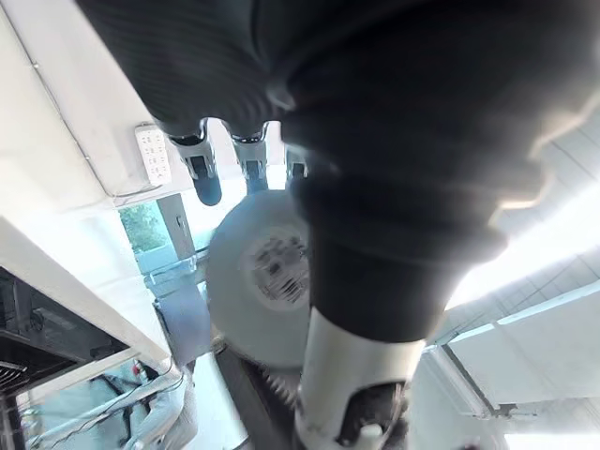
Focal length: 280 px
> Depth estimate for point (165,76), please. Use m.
about 0.077 m
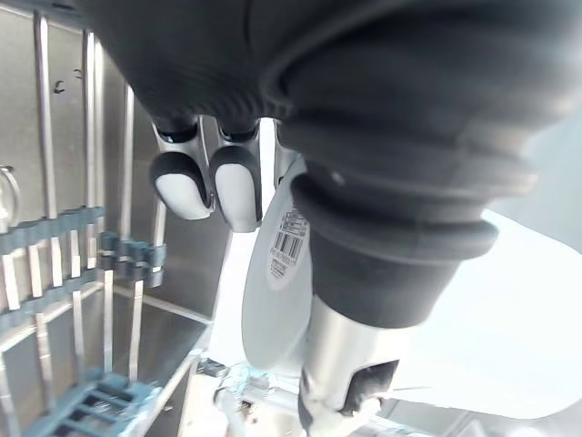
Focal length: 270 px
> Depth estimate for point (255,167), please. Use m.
about 0.107 m
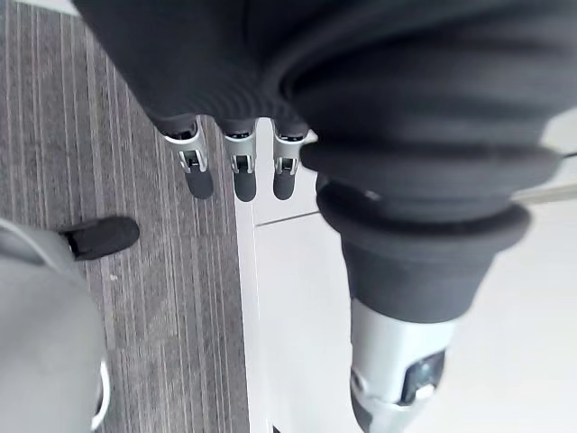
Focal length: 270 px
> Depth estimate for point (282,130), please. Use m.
about 0.137 m
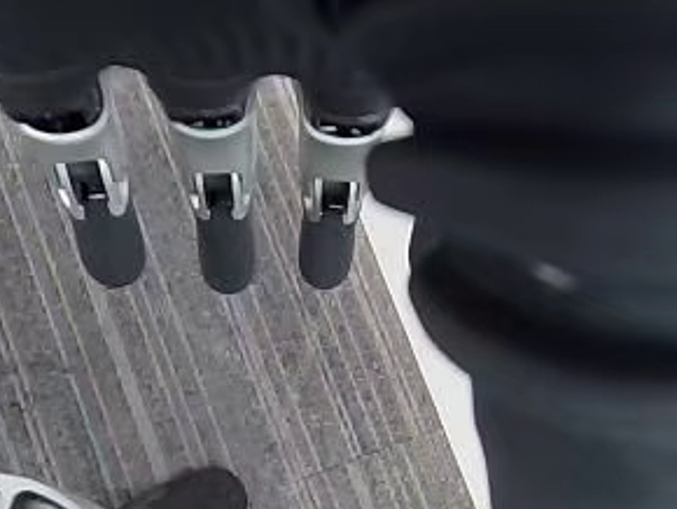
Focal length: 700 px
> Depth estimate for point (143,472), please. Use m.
about 0.573 m
